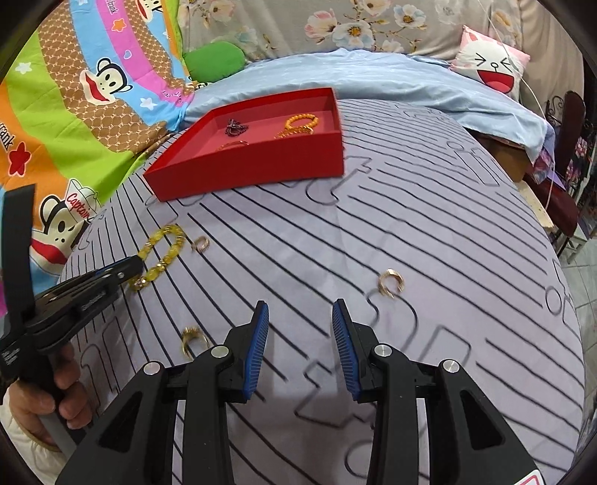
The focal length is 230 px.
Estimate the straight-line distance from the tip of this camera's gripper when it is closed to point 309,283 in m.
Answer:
0.032

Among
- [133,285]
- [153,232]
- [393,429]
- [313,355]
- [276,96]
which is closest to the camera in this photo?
[393,429]

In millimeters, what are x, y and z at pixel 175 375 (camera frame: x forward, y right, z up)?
(68, -46, -46)

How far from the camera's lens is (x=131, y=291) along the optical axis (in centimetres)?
18.1

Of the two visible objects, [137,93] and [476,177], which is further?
[137,93]

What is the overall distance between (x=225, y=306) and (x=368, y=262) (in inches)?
4.24

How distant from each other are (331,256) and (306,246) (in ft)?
0.074

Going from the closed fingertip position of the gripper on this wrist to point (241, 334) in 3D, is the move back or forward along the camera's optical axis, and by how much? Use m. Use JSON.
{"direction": "back", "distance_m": 0.037}

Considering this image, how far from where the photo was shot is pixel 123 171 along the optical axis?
1.312 ft

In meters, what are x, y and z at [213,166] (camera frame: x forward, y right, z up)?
(0.218, -0.091, 0.089)

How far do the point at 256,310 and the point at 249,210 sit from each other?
0.431 feet

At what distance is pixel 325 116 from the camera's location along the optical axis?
0.348 metres

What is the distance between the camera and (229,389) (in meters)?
0.063

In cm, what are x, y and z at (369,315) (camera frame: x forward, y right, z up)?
(13.6, 4.3, -4.0)

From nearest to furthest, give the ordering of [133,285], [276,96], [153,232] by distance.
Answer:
[133,285]
[153,232]
[276,96]

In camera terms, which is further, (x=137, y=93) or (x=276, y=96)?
(x=137, y=93)

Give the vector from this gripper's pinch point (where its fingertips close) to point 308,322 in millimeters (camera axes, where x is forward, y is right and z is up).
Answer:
(11, 4, -9)

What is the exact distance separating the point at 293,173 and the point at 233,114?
272 millimetres

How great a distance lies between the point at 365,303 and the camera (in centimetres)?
14.1

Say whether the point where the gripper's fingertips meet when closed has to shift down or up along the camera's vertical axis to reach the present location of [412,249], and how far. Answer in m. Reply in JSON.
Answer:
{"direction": "up", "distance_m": 0.038}

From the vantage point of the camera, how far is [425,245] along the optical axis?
6.24 inches

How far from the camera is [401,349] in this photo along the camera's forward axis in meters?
0.118

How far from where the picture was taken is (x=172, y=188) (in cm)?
24.4

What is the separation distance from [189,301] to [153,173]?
16.9 cm

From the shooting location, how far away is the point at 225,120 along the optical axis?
0.388 metres

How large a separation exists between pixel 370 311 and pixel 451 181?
17.0cm

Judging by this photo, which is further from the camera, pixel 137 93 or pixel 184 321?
pixel 137 93
